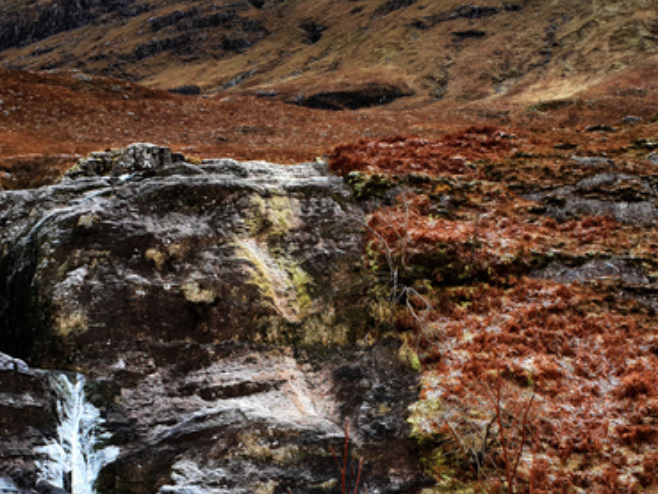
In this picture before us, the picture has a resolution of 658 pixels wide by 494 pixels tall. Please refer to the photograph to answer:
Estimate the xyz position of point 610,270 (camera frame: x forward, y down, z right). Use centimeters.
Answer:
(2297, 79, 962)

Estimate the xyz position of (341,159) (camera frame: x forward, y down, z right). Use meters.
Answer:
(27.39, -3.32, 0.55)

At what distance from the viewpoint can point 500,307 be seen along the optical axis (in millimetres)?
21528

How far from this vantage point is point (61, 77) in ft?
139

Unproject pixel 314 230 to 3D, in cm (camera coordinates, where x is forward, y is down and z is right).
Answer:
(2223, -46, -40)

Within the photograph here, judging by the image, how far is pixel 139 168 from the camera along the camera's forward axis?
24.8m

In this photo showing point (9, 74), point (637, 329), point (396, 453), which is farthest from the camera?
point (9, 74)

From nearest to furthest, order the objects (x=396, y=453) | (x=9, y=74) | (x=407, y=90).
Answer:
(x=396, y=453)
(x=9, y=74)
(x=407, y=90)

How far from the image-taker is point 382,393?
58.1 ft

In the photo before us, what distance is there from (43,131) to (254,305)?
67.0 ft

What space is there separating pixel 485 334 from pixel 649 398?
4.89 m

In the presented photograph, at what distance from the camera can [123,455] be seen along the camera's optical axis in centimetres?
1525

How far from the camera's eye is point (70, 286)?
18.2 m

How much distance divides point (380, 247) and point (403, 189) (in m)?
4.39

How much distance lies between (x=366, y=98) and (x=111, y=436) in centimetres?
6512

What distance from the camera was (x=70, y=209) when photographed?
20406mm

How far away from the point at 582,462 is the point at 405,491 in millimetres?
4544

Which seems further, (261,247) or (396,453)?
(261,247)

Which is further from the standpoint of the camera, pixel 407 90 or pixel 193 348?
pixel 407 90

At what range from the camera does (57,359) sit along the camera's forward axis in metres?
17.1

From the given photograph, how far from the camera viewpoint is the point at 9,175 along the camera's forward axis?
24733 millimetres

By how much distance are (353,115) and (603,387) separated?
28231 millimetres

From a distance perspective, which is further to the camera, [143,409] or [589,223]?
[589,223]
